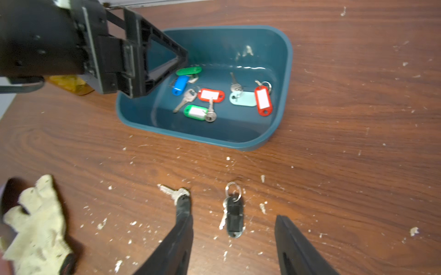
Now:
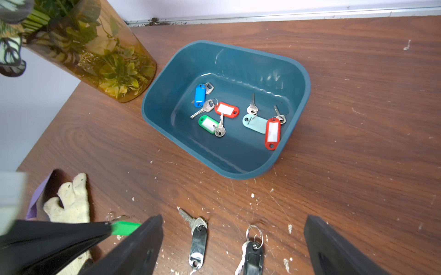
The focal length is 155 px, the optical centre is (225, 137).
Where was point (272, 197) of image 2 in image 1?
[245, 156]
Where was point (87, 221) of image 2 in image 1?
[61, 219]
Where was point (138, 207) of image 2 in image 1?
[117, 194]
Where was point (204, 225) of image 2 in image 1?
[187, 194]
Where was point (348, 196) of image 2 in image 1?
[307, 142]
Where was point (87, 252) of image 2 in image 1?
[67, 248]
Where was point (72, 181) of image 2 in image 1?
[34, 186]
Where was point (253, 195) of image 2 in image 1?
[228, 158]
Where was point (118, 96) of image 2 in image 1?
[76, 89]
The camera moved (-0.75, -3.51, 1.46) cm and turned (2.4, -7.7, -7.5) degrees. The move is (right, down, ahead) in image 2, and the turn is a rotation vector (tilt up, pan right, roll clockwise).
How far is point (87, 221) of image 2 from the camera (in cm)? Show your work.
In image 1: (61, 219)
Lens distortion: small, but non-square pixels can throw off triangulation
Depth by eye ≈ 29.2 cm
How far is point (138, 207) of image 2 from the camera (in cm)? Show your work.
In image 1: (117, 194)
Lens distortion: small
Without the rotation = (117, 194) rotated by (-2.4, 7.7, 7.5) degrees = (138, 184)
Parallax in y = 184 - 207 = -23 px
Pixels from centre = 184 - 137 = 47 px
Depth = (focal length × move down - pixels from centre × move ahead) / parallax = (155 × (-3.51) - 47 × 1.46) / (-23) = (-544.05 - 68.62) / (-23) = -612.67 / (-23) = 26.6 cm
